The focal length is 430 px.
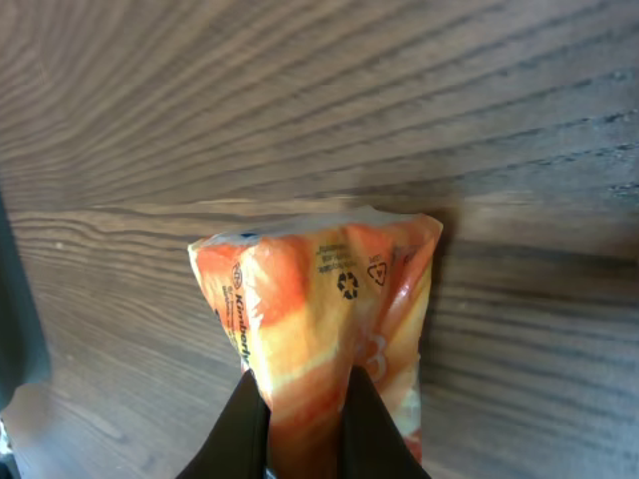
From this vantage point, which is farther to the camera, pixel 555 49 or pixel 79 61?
pixel 79 61

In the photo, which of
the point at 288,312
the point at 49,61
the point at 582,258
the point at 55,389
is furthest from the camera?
the point at 55,389

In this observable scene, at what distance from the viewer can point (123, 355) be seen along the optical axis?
262 millimetres

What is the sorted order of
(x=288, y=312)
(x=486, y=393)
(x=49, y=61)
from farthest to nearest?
(x=49, y=61), (x=486, y=393), (x=288, y=312)

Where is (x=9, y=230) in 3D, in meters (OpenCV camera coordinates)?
(-0.258, -0.007, 0.343)

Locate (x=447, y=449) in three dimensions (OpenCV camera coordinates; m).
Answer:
(0.037, 0.061, 0.128)

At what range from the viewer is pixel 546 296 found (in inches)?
3.94

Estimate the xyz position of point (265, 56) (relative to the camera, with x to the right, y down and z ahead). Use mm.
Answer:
(-17, -57, 133)

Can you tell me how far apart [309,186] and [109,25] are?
0.125 metres

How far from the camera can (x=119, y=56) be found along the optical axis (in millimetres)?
182

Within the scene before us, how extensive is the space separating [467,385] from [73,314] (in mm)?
285

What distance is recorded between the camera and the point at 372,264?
0.083m

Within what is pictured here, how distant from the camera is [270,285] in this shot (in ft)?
0.229

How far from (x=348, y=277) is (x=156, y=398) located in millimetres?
216

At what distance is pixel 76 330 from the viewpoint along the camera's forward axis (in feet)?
1.004

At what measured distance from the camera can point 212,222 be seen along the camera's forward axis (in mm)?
171

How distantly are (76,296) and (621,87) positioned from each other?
1.023 ft

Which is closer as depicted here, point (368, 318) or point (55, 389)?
point (368, 318)

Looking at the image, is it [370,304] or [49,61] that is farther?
[49,61]

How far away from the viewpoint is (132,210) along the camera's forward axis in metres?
0.209

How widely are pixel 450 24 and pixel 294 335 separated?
0.077 meters

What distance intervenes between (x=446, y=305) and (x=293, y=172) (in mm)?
61

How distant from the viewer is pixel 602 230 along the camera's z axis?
0.090 metres
